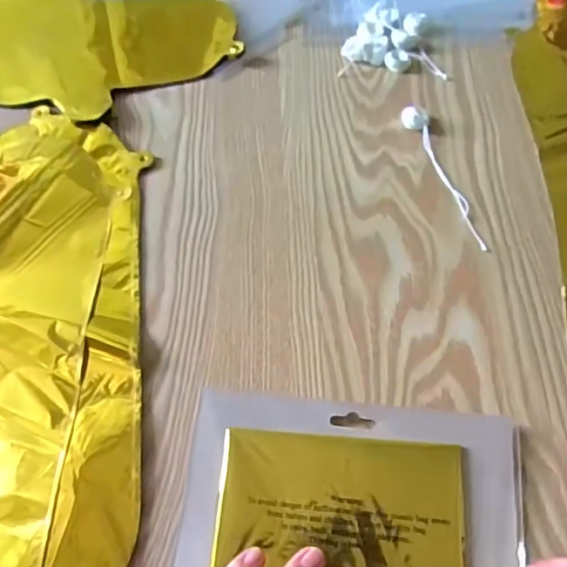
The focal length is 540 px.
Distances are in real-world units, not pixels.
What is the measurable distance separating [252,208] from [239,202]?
0.037 feet

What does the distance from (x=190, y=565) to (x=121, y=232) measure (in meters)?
0.244

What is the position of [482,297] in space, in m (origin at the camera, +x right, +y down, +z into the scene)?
(0.138, 0.011, 0.381)

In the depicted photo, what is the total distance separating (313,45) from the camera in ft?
1.714

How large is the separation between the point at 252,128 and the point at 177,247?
131 mm

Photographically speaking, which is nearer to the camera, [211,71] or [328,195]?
[328,195]

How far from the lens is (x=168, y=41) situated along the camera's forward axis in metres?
0.519

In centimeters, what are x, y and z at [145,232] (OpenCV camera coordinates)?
(-10.5, -3.6, 41.7)

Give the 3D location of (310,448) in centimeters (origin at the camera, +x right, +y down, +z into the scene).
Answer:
(1.6, 10.0, 31.7)

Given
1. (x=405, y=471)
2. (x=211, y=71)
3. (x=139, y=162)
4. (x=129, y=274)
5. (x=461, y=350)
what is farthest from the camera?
(x=211, y=71)

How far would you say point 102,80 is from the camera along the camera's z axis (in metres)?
0.499

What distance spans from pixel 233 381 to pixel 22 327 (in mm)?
151

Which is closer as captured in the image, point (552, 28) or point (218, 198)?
point (218, 198)

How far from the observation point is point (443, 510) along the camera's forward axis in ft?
0.978

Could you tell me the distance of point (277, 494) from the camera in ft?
1.006

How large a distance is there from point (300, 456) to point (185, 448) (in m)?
0.073

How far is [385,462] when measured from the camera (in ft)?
1.018

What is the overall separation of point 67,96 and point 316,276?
27.8cm

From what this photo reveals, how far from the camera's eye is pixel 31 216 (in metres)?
0.417

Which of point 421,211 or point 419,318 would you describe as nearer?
point 419,318

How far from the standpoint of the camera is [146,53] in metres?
0.514

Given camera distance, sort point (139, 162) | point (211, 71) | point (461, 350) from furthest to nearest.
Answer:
point (211, 71)
point (139, 162)
point (461, 350)

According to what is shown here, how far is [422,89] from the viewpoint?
48.9 centimetres
